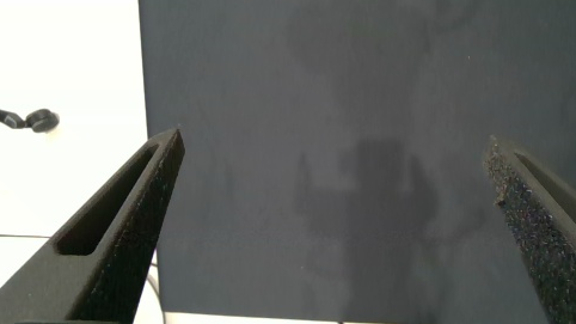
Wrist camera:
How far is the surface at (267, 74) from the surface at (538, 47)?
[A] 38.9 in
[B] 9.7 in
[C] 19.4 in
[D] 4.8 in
[B] 9.7 in
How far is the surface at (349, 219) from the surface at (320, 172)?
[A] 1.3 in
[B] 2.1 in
[B] 2.1 in
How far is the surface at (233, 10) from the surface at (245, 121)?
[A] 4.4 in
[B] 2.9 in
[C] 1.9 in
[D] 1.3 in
[A] 4.4 in
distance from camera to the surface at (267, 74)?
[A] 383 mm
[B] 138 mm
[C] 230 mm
[A] 383 mm
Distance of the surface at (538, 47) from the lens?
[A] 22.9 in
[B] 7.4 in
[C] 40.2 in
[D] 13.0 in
[D] 13.0 in
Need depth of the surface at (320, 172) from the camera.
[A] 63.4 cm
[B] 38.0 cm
[B] 38.0 cm
